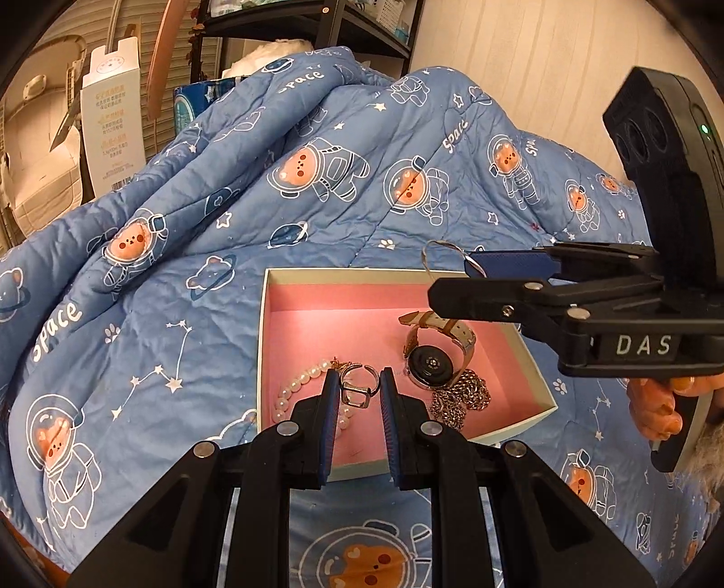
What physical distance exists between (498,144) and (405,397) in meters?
0.434

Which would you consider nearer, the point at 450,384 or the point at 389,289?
the point at 450,384

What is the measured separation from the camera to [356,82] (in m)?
0.373

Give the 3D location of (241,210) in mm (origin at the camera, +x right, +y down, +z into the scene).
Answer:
(-132, -105, 275)

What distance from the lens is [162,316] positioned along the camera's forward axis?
19.9cm

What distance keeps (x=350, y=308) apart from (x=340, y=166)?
163 mm

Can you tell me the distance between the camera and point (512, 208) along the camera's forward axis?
40.9cm

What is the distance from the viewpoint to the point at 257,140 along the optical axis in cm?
25.6

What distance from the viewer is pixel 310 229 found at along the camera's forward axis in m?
0.322

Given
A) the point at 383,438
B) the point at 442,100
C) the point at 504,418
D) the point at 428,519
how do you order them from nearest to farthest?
the point at 428,519 → the point at 383,438 → the point at 504,418 → the point at 442,100

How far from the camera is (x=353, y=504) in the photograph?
0.456ft

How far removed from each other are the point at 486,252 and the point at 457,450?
0.124m

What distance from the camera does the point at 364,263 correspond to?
30.8cm

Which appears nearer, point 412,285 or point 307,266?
point 412,285

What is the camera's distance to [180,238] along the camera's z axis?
24.4 centimetres

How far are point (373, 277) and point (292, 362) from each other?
9.7cm

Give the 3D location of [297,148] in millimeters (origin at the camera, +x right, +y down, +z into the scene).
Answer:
(-76, -187, 289)

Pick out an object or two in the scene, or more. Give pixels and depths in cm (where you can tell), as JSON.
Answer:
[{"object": "dark shelf", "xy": [316, 27]}, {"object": "silver chain", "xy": [457, 398]}, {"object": "tan strap", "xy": [467, 348], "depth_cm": 18.0}, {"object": "thin silver bangle", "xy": [434, 253]}, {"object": "small silver ring", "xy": [357, 391]}, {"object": "pearl bracelet", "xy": [294, 388]}]
